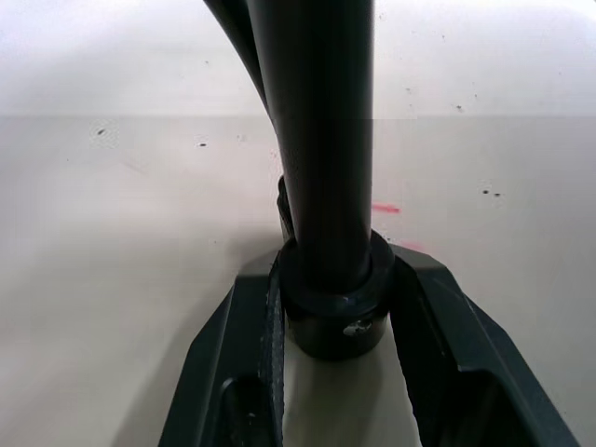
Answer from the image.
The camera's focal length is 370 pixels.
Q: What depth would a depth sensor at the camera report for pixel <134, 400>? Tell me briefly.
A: Pixel <134, 400> appears at a camera distance of 0.087 meters.
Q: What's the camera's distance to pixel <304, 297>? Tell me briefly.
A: Along the camera's viewing axis, pixel <304, 297> is 0.078 meters out.
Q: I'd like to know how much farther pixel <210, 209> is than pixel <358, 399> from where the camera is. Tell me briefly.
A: Pixel <210, 209> sits deeper in the scene than pixel <358, 399>, by 0.039 meters.
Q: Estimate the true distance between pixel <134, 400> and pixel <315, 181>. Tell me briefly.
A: The direct distance between pixel <134, 400> and pixel <315, 181> works out to 0.069 meters.
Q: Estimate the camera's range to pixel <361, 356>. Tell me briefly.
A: Measured from the camera, pixel <361, 356> is 0.092 meters away.
